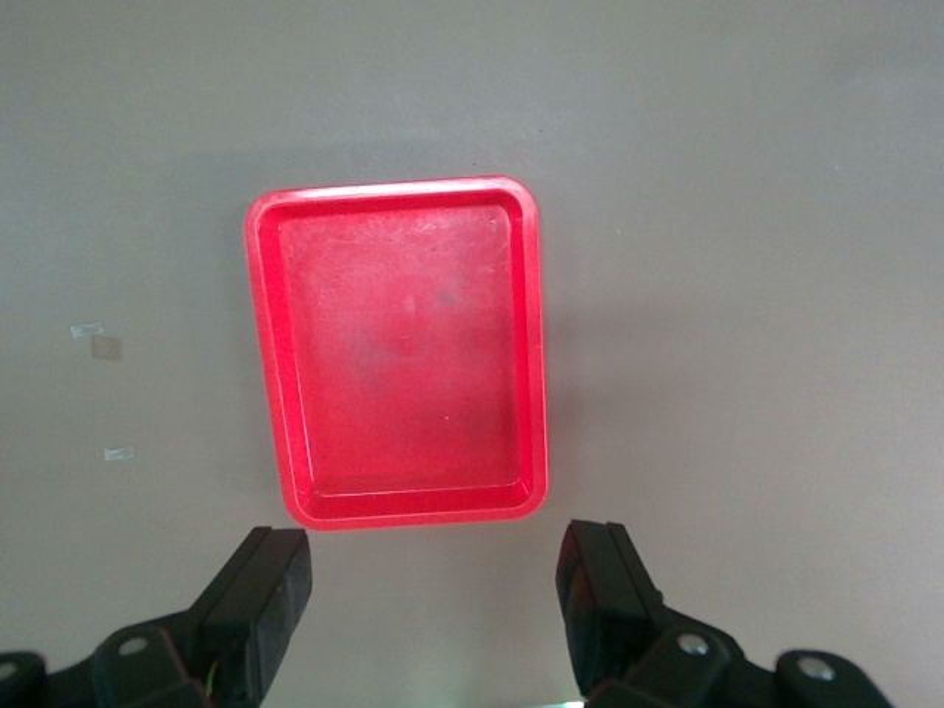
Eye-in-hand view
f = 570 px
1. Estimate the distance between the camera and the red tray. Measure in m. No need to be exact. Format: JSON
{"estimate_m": 0.56}
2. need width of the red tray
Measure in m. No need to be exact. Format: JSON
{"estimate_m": 0.26}
